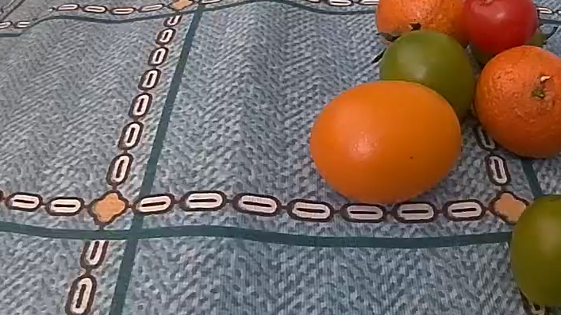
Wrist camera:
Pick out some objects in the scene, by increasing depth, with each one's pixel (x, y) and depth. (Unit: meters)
orange fruit: [389, 141]; 0.127 m
green round fruit: [434, 59]; 0.144 m

